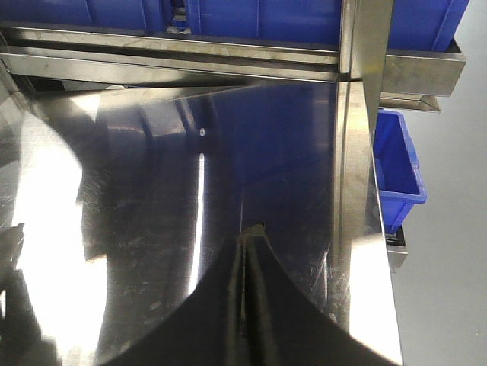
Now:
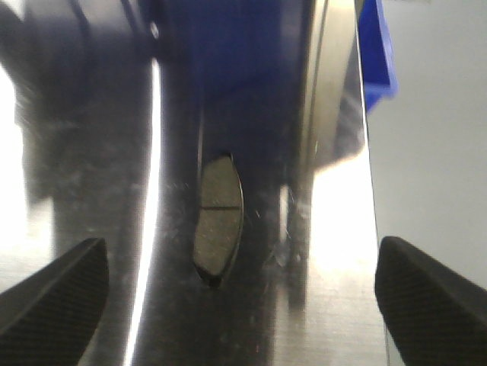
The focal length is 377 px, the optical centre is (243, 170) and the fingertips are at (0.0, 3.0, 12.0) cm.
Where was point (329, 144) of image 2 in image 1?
[352, 218]
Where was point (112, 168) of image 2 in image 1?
[166, 235]
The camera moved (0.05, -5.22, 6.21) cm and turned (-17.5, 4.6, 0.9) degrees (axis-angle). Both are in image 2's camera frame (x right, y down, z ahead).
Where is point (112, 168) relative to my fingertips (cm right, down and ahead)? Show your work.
In image 1: (166, 235)
Lens distortion: small
Without the rotation = (166, 235) rotated by (17.5, -4.6, -0.9) degrees = (134, 120)
Shift in y = 120 − 168 = -48 px
Pixels from centre = 120 − 170 = -50 px
Depth = (focal length × move down − pixels from centre × move ahead) ÷ shift = (377 × (-5.22) − (-50) × 6.21) ÷ (-48) = (-1967.94 − (-310.5)) ÷ (-48) = -1657.44 ÷ (-48) = 34.5 cm
Right of the camera = (x − centre x) × depth ÷ focal length = (112 − 243) × 34.5 ÷ 377 = -12.0 cm
Down from the camera = (y − centre y) × depth ÷ focal length = (168 − 170) × 34.5 ÷ 377 = -0.2 cm
Offset = (right, down, depth) − fingertips = (-12.0, -0.2, 34.5) − (0.0, 3.0, 12.0) = (-12.0, -3.2, 22.5) cm
Between the fingers? no
